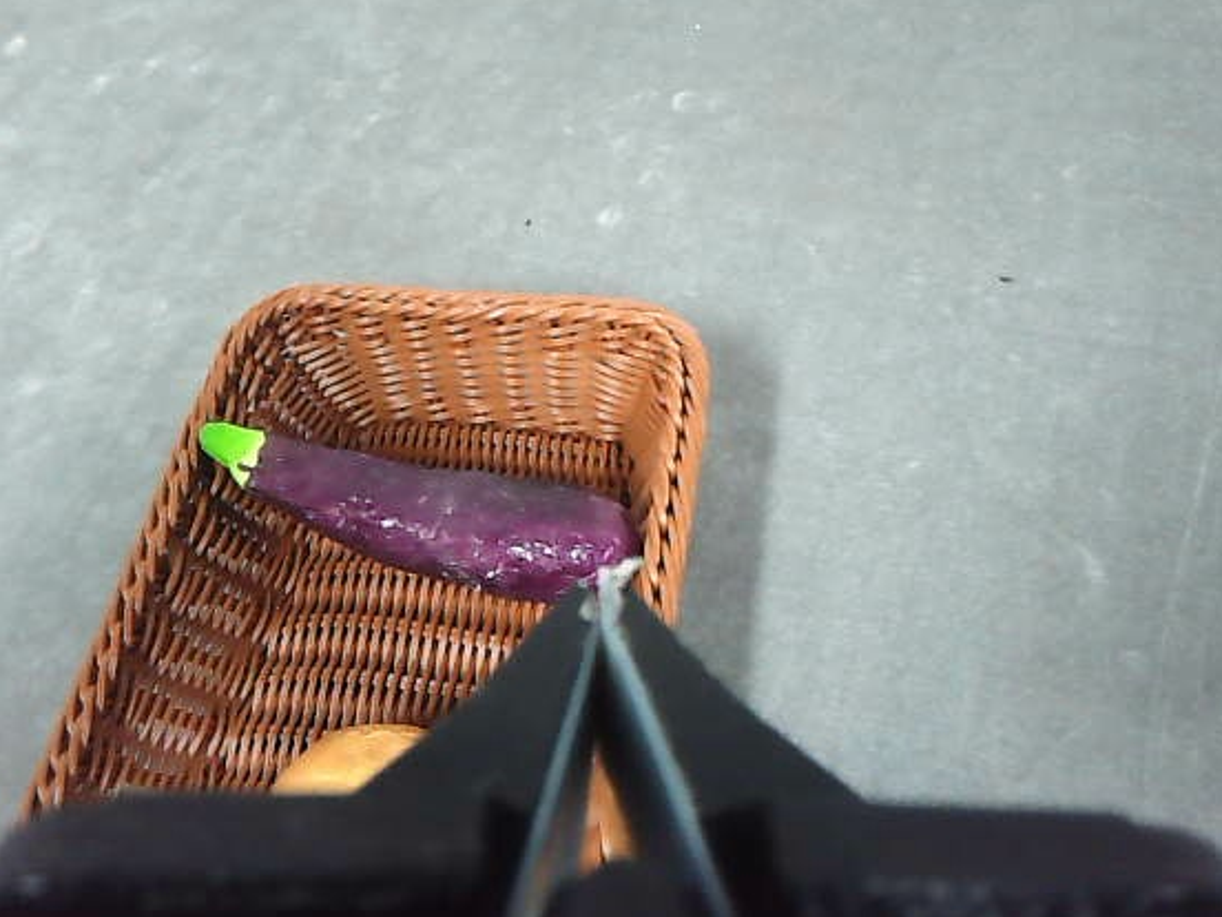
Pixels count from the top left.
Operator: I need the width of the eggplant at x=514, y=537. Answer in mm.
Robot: ~35 mm.
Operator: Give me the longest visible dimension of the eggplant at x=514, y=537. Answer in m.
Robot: ~0.140 m.
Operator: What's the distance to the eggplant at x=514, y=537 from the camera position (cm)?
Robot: ~32.5 cm.
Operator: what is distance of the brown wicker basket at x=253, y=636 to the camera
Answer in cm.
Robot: ~37.3 cm.
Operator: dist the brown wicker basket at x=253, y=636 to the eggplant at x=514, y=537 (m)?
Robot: ~0.120 m.
